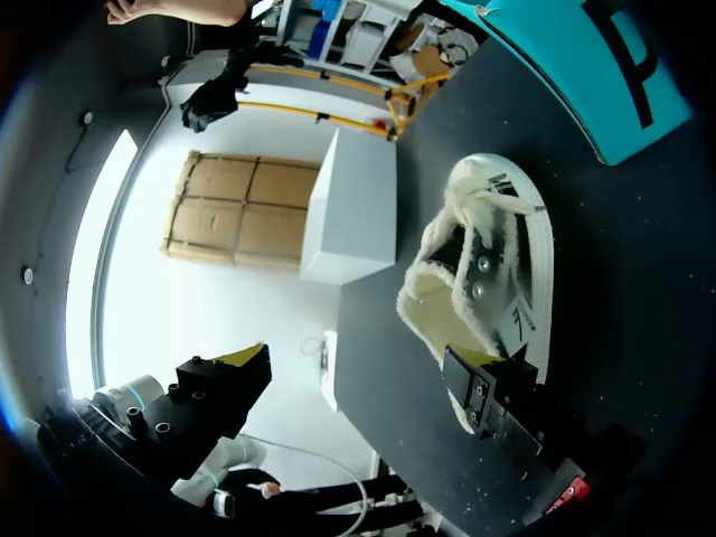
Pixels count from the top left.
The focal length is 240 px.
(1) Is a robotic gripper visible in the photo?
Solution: Yes, it is.
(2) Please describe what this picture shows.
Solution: A black gripper with yellow-tipped fingers reaches toward a black and white shoe with pale laces on a dark surface, with a bright workspace in the background.
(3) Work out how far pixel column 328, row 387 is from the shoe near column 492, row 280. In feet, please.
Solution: 4.6
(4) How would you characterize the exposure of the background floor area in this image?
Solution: Very bright and overexposed.
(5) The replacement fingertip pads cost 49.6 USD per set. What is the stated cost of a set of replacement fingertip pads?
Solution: A set of replacement fingertip pads costs 49.6 USD.
